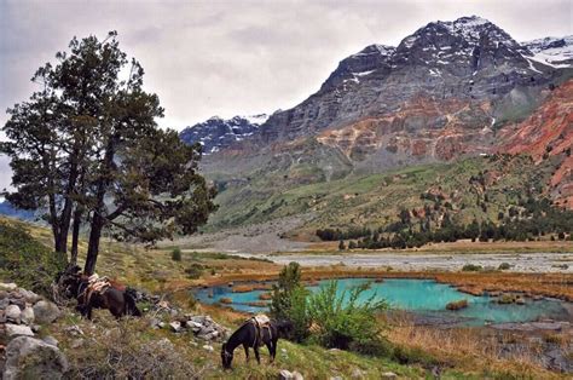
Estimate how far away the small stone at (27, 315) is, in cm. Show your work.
Edge pixels: (27, 306), (27, 324)
Actual size ≈ 38.3 cm
Apparent size = 324 - 306 = 18 px
Focal length ≈ 510 px
Depth = focal length · actual size / apparent size = 510 · 38.3 / 18 = 1085.2 cm
